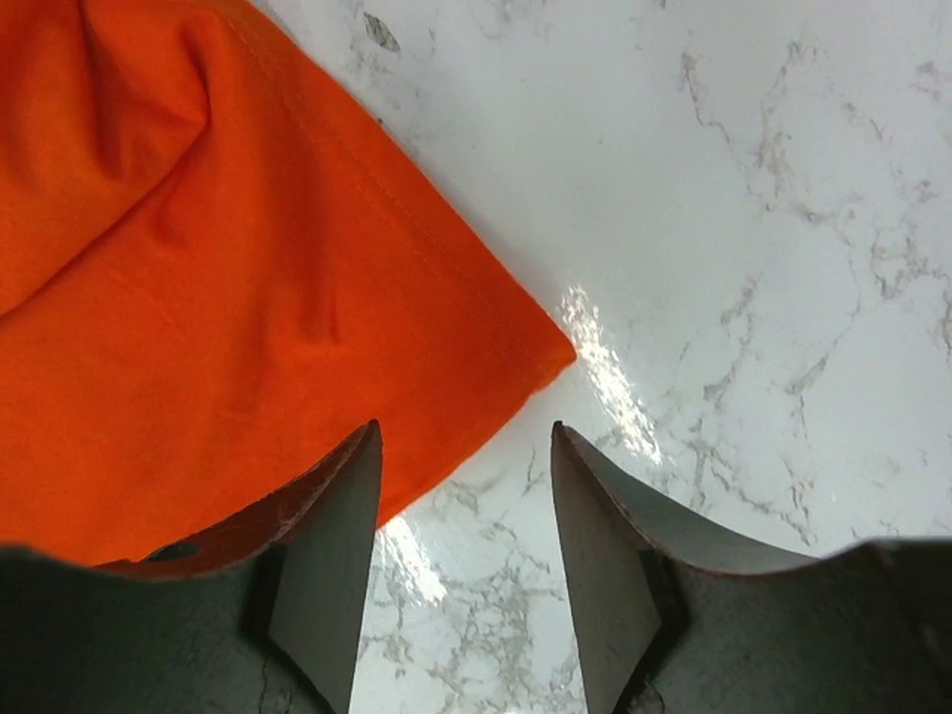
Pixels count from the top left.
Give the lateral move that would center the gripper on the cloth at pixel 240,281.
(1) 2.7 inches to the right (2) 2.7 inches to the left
2

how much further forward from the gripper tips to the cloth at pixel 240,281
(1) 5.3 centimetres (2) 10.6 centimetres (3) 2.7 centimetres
1

